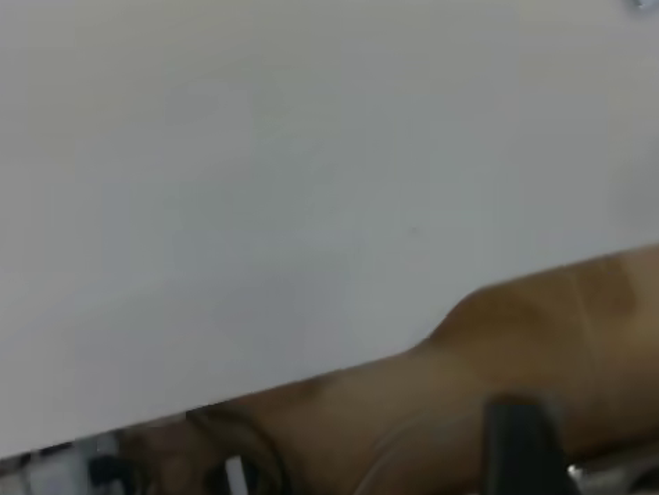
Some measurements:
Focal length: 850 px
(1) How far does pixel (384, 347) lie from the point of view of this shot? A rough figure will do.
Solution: 47 centimetres
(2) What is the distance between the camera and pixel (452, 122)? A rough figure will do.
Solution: 49 centimetres
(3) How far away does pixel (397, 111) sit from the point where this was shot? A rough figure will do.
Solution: 49 centimetres
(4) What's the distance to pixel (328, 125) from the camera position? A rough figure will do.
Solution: 49 centimetres
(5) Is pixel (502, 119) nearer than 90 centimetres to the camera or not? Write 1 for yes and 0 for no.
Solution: 1
